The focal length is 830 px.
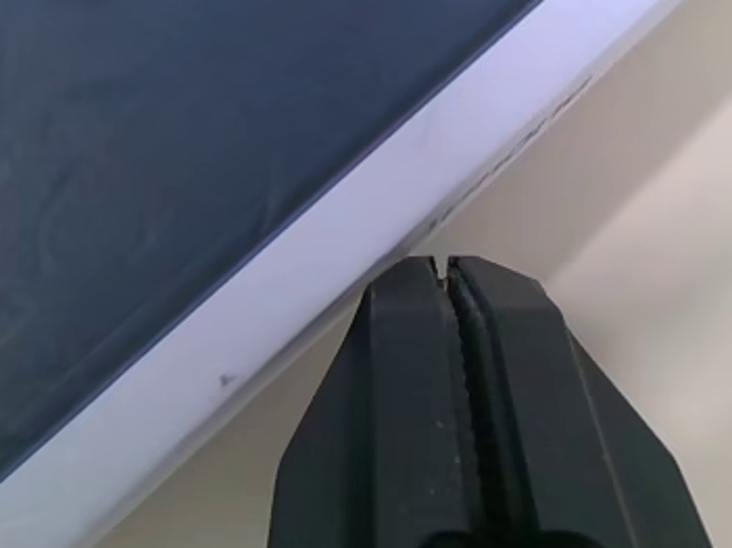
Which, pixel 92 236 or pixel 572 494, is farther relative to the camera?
pixel 92 236

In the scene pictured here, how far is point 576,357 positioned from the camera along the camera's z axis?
7.3cm

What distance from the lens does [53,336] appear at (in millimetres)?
88

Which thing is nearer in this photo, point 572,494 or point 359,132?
point 572,494

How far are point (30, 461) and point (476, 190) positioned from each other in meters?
0.054

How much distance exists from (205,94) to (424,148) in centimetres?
2.6

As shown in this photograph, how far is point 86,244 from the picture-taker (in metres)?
0.089

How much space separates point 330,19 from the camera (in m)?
0.093

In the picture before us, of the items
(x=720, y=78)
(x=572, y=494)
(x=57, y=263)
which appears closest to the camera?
(x=572, y=494)

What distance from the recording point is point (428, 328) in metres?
0.075

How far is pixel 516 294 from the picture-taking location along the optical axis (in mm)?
79

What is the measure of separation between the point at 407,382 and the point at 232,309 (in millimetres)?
23

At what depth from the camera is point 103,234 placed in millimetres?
89

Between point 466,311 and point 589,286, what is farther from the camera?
point 589,286

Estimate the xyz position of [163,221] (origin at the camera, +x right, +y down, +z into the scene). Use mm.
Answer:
(-22, -6, 90)

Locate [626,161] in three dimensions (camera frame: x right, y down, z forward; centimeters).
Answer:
(3.8, -1.6, 11.8)

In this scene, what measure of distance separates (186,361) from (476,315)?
0.029 m

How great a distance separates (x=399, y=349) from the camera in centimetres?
7.3

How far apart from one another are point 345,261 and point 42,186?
3.4cm

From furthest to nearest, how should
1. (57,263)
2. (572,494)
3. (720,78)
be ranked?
(720,78) → (57,263) → (572,494)

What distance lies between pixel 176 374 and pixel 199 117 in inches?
1.13

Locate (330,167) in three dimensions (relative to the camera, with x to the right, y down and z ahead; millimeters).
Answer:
(-4, -12, 92)

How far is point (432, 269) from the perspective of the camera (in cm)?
8.7
